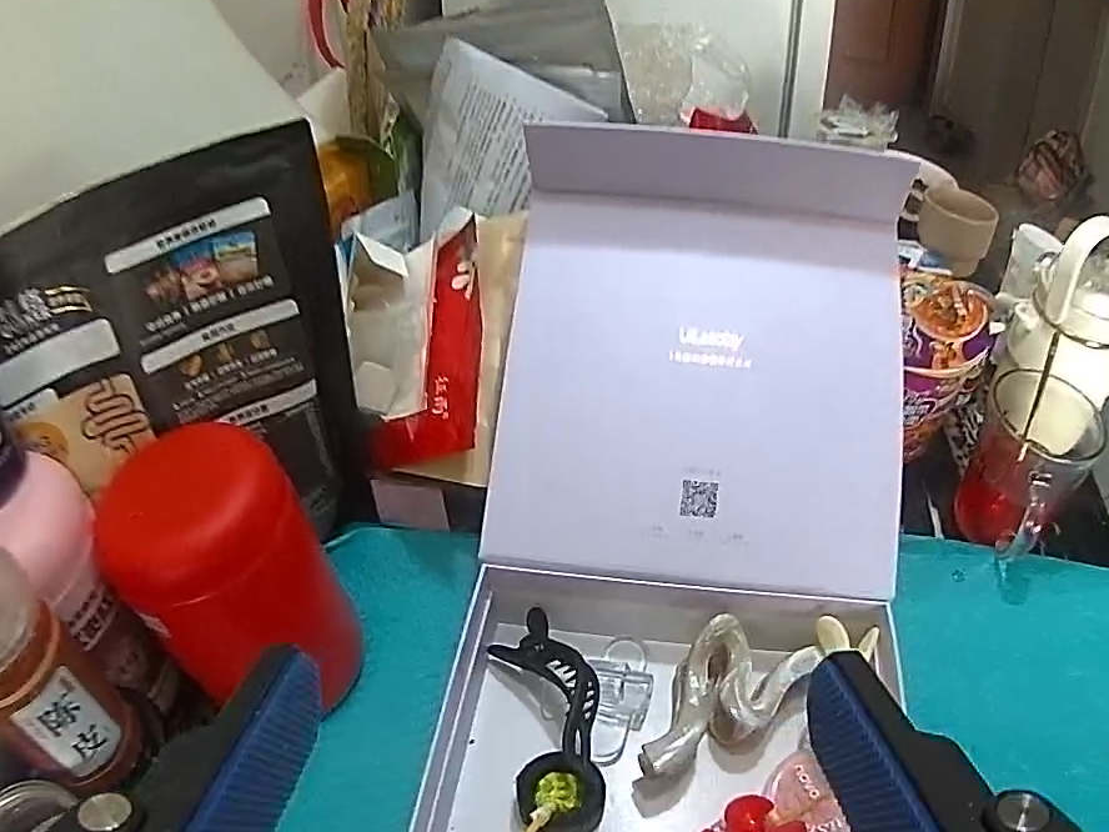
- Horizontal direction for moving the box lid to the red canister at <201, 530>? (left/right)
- left
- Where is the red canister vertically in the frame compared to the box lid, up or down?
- down
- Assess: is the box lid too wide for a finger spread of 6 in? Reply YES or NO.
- YES
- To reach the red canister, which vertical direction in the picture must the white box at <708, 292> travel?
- down
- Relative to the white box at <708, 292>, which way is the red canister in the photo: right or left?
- left
